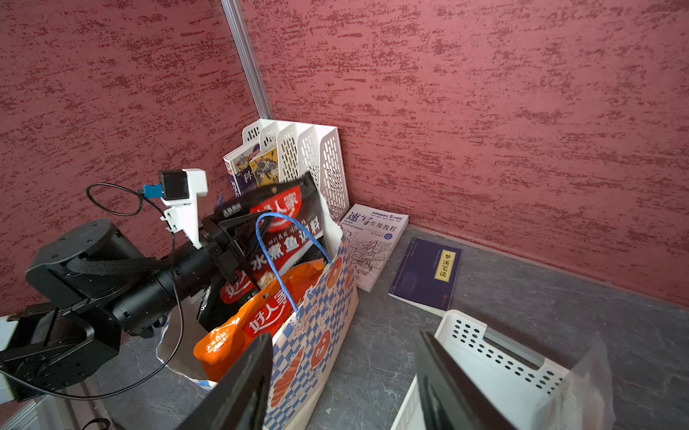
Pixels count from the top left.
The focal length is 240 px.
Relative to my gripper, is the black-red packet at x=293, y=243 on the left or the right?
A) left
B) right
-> A
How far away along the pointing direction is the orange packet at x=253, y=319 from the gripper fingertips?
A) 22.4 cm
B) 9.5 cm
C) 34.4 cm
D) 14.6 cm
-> D
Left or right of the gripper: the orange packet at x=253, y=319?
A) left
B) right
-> A
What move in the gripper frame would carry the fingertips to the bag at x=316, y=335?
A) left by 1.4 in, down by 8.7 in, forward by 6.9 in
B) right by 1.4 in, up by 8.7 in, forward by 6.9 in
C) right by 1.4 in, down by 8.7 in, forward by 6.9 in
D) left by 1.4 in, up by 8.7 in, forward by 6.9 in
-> A
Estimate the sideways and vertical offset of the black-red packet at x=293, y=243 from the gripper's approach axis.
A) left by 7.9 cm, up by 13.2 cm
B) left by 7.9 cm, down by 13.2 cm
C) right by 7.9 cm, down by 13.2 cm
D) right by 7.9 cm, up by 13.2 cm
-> B
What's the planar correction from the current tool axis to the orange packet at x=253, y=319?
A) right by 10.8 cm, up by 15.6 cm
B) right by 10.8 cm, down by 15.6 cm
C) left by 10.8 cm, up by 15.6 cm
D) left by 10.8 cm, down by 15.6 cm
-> D
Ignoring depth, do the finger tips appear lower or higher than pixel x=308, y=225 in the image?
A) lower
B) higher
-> A
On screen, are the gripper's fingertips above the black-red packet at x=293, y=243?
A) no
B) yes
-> A
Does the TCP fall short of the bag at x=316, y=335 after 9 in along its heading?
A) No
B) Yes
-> A
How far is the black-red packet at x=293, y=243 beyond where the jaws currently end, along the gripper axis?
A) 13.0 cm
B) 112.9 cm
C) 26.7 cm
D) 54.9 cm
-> C
